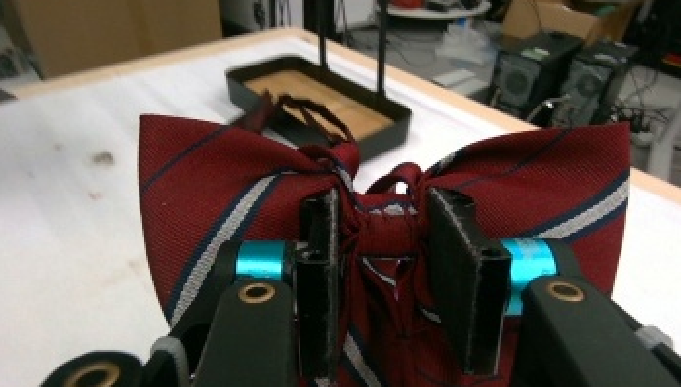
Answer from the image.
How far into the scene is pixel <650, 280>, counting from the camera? About 11.2 inches.
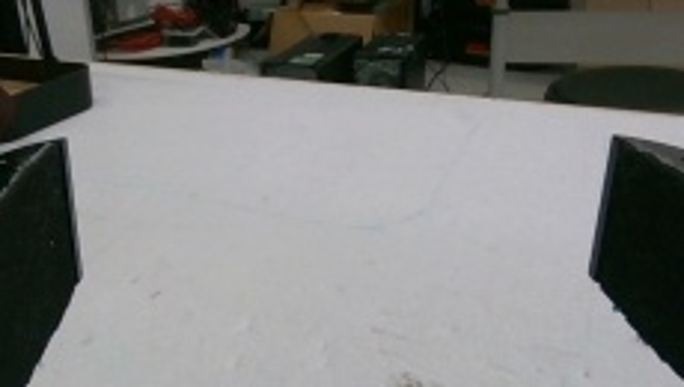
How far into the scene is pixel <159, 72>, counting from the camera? About 21.2 inches.
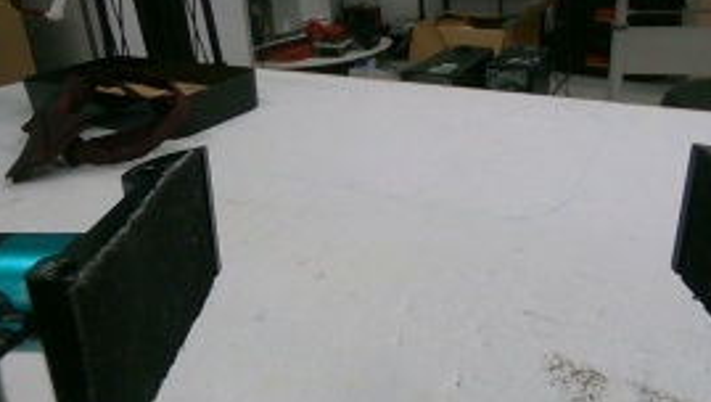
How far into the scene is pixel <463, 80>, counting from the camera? About 66.5 inches.
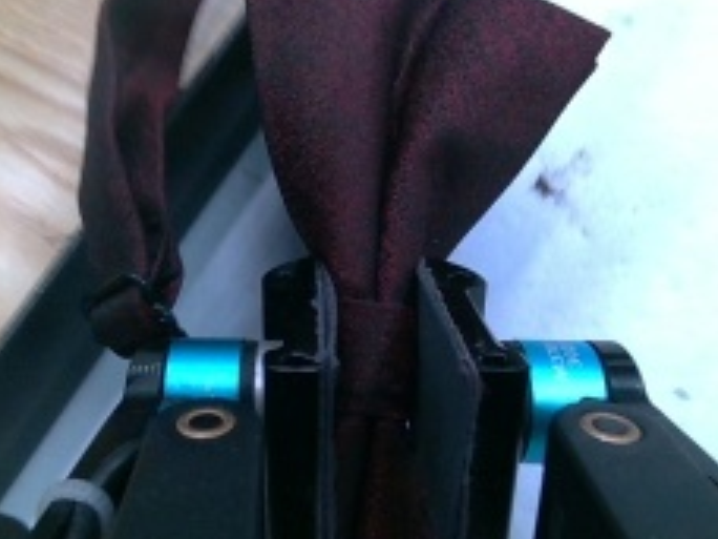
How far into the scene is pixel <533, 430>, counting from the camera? About 3.0 inches.
